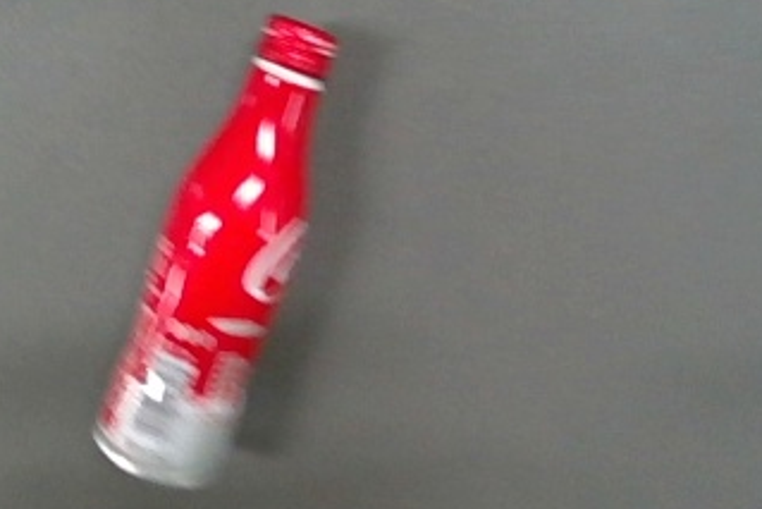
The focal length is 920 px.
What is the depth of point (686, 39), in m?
0.357
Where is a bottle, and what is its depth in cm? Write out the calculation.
Location: (218, 292)
Endpoints: (146, 479), (309, 24)
Apparent span = √((309 − 146)² + (479 − 24)²) = 483 px
Real span ≈ 18.7 cm
Distance from the camera = focal length × real span ÷ apparent span = 920 × 18.7 ÷ 483 = 35.6 cm
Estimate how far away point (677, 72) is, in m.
0.359
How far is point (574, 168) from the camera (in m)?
0.369
